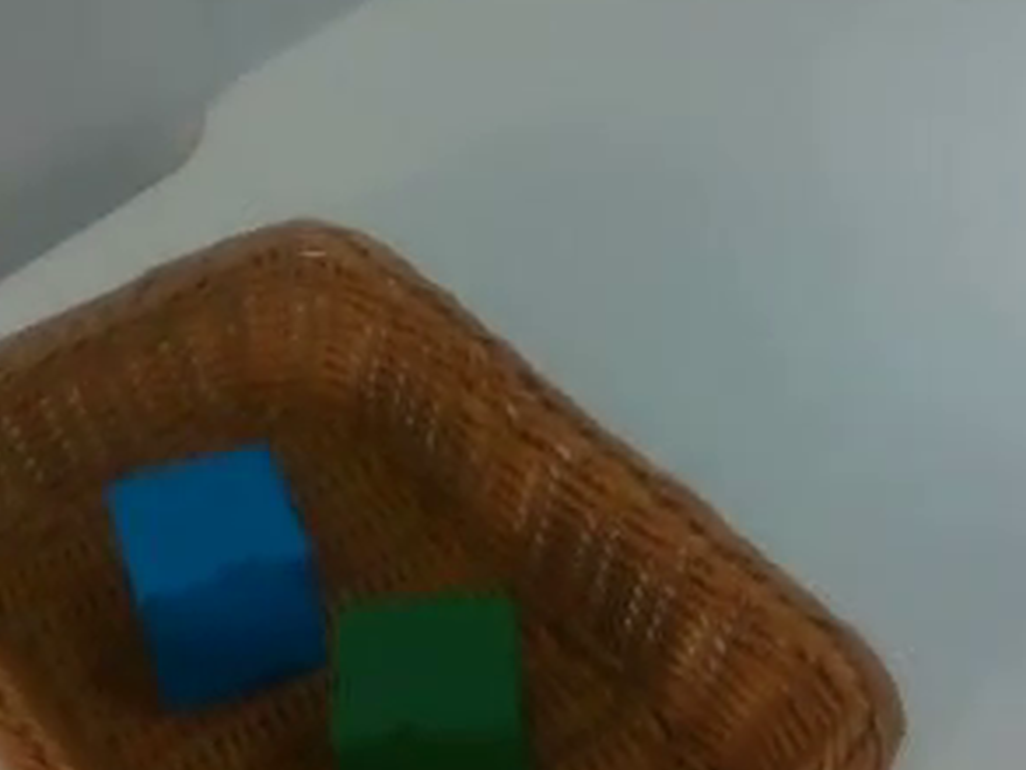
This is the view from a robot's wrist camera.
If the green cube located at (432, 743) is dragged toward the blue cube located at (215, 544), which side of the green cube located at (432, 743) trails, right or left?
a. right
b. left
-> a. right
Tap the blue cube located at (215, 544) on its side farthest from the green cube located at (432, 743). Does it scoot right or left as the camera sees it?
a. right
b. left
-> a. right
Sweeping your eyes across from the left edge, would the basket located at (712, 719) be seen after or before the midpoint?
a. after
b. before
-> a. after
To put the basket located at (712, 719) dead centre, is aiming the camera a bit more to the left the correct fix?
a. no
b. yes
-> a. no
